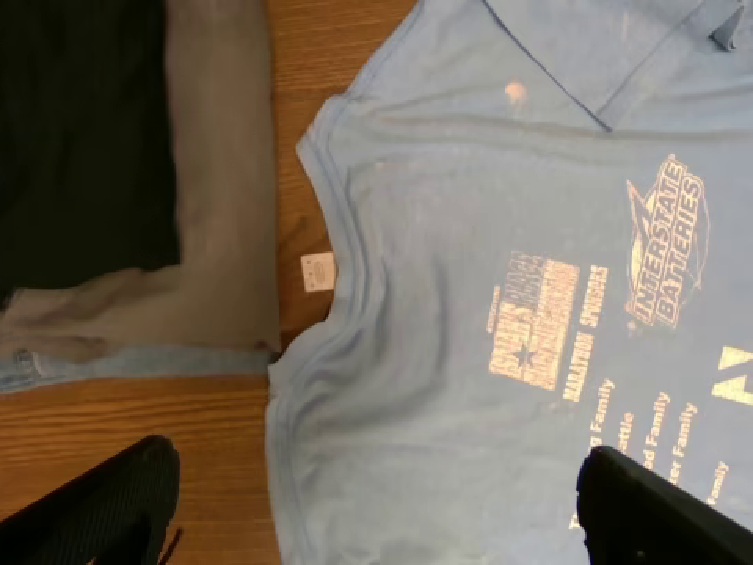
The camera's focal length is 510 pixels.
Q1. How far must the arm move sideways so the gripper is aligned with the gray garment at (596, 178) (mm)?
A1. 154 to the right

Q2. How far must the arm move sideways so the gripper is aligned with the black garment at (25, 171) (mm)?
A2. 187 to the left

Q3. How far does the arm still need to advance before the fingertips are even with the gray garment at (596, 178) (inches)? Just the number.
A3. 11.5

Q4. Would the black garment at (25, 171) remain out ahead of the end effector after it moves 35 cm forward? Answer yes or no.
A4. No

